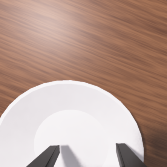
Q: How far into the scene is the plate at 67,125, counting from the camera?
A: 0.151 metres
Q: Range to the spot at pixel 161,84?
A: 0.142 metres
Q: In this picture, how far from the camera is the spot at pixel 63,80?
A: 0.152 metres
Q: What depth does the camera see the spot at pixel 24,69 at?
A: 0.156 metres
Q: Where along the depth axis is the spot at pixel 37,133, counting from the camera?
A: 0.155 metres
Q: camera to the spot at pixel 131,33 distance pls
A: 0.141 metres
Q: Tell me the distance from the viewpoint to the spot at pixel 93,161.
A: 0.151 metres
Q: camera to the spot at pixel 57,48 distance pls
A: 0.150 metres
